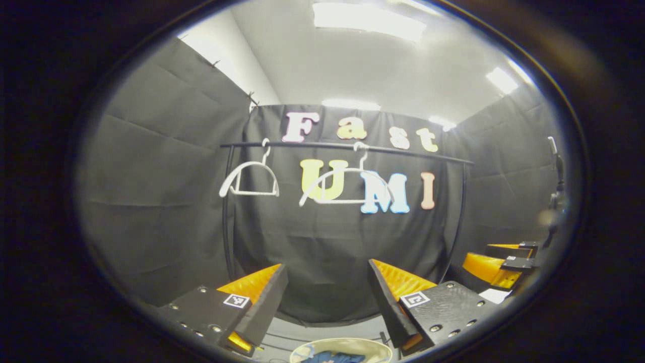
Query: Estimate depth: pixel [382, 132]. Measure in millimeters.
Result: About 1181 mm.
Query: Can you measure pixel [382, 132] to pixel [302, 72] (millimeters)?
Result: Roughly 1905 mm in a straight line.
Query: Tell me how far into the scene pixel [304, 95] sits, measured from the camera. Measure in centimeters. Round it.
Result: Close to 266 cm.
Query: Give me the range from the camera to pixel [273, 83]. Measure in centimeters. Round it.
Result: Around 229 cm.
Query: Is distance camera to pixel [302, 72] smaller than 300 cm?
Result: Yes.
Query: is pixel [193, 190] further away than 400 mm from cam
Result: Yes.
